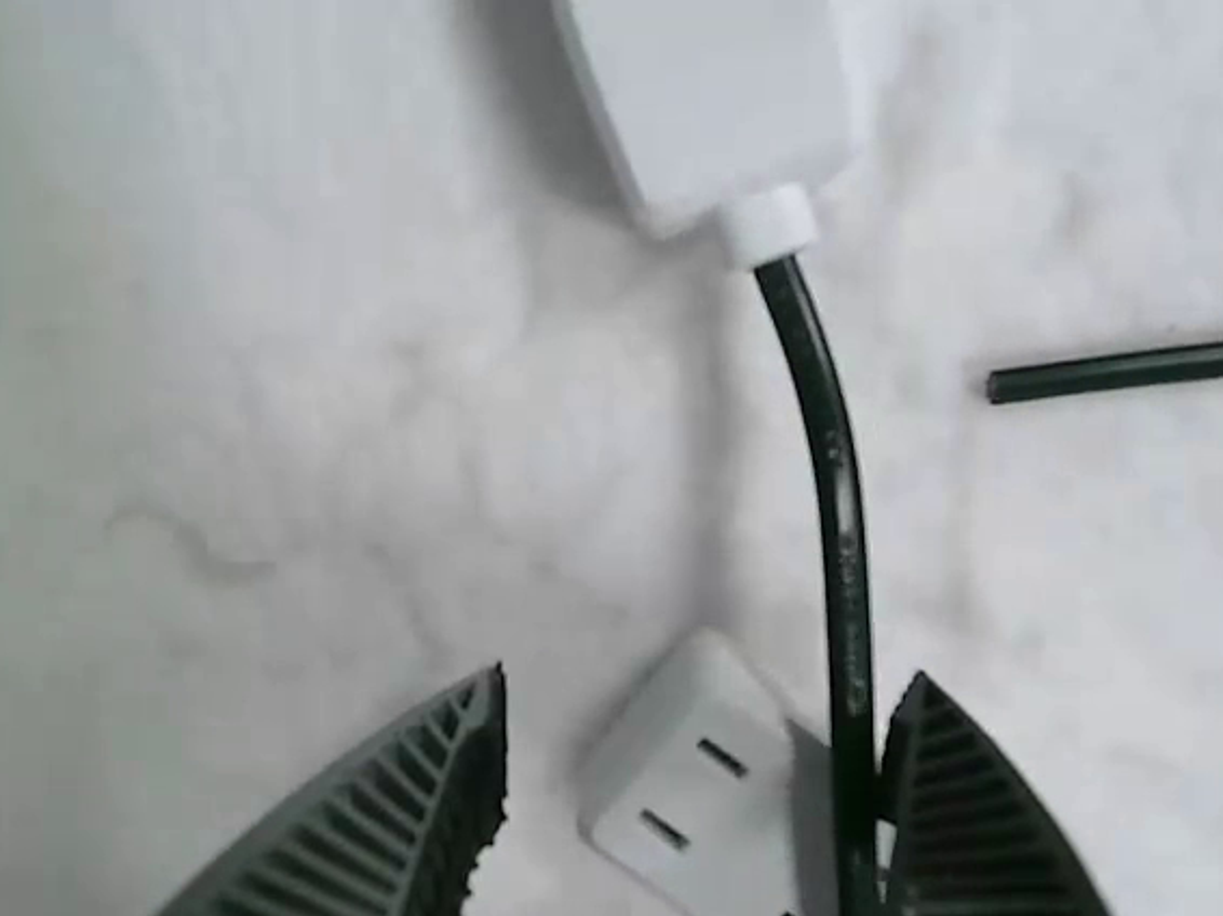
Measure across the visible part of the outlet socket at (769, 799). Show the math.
Actual size ≈ 3.2 cm
Opposite edges: (683, 912), (816, 739)
Apparent size = sqrt((816 - 683)^2 + (912 - 739)^2) = 218 px
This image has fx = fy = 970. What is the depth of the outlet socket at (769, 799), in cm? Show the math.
Distance = focal length * actual size / apparent size = 970 * 3.2 / 218 = 14.2 cm
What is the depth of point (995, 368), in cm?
13.1
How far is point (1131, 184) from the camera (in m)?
0.126
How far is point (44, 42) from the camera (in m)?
0.139
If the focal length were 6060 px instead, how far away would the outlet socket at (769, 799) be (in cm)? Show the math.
Distance = focal length * actual size / apparent size = 6060 * 3.2 / 218 = 89.0 cm
